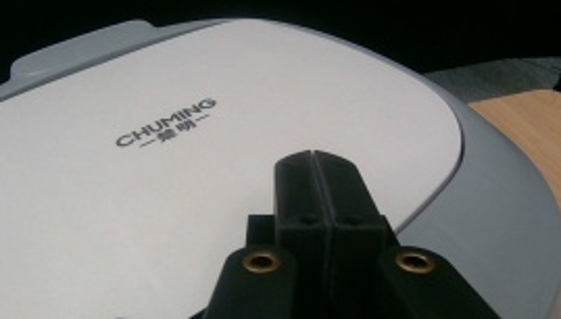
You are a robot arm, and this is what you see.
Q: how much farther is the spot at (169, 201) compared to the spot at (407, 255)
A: 0.059 metres.
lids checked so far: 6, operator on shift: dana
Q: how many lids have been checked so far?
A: 6 lids have been checked so far.
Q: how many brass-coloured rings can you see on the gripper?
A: two
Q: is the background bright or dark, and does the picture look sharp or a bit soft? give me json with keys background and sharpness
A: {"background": "dark", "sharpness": "a bit soft"}
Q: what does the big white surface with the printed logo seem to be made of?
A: smooth plastic
